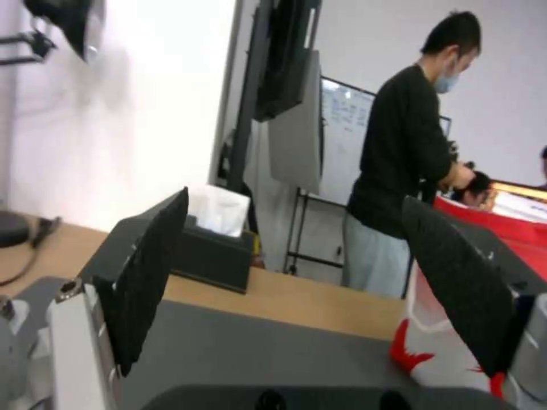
**Question:** What is the depth value of point (24, 74)?
A) 552 cm
B) 281 cm
C) 143 cm
D) 73 cm
**Answer:** D) 73 cm

**Question:** Which of point (266, 147) and point (270, 36) is at the greater distance from the camera?
A) point (270, 36)
B) point (266, 147)
**Answer:** B) point (266, 147)

**Question:** Kindly provide the distance between point (331, 78) and point (270, 36).
A) 218 cm
B) 388 cm
**Answer:** A) 218 cm

**Question:** Give the depth of point (82, 158) relative to the camera.
A) 124 cm
B) 77 cm
**Answer:** B) 77 cm

**Question:** Compared with point (513, 48), is point (421, 183) closer to the camera?
A) No
B) Yes
**Answer:** B) Yes

**Question:** Point (331, 78) — depth?
A) 151 cm
B) 77 cm
C) 296 cm
D) 578 cm
**Answer:** C) 296 cm

**Question:** Any idea how far point (421, 183) is from point (82, 158)?
A) 94 cm
B) 143 cm
C) 61 cm
**Answer:** B) 143 cm

